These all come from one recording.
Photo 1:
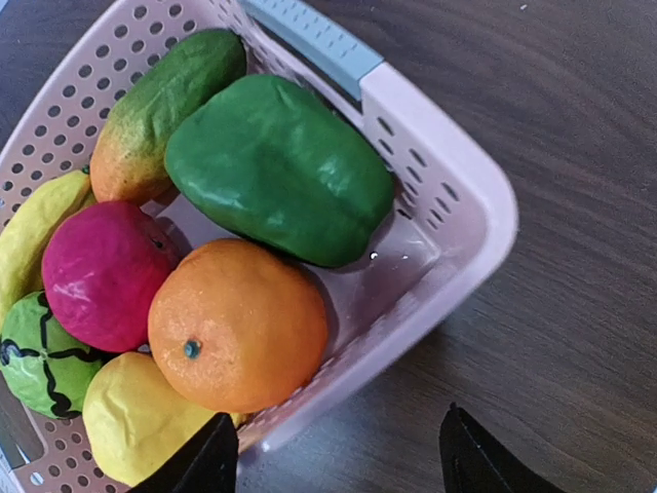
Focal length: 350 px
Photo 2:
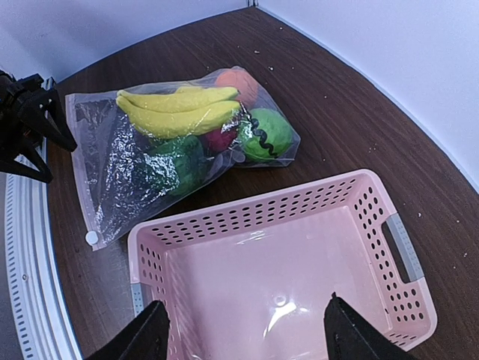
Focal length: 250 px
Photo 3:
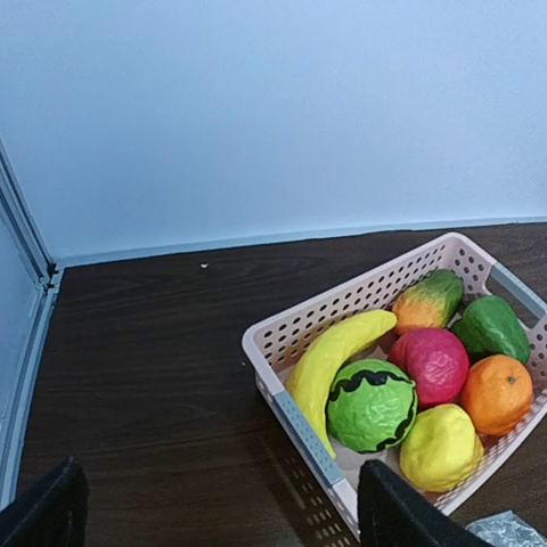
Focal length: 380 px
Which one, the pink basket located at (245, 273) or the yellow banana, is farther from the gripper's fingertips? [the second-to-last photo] the yellow banana
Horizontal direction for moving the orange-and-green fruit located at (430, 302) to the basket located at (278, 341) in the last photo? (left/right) left
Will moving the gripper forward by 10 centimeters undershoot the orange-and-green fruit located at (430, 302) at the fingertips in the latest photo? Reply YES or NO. YES
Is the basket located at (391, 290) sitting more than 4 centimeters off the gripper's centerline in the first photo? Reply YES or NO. NO
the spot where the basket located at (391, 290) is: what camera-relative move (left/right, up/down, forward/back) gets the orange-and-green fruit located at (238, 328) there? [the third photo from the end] right 5.9 centimeters, up 0.6 centimeters, forward 5.5 centimeters
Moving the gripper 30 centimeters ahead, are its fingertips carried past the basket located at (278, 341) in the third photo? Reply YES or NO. YES
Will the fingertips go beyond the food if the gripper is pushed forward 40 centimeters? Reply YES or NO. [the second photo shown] YES
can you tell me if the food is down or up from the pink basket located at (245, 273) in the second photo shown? up
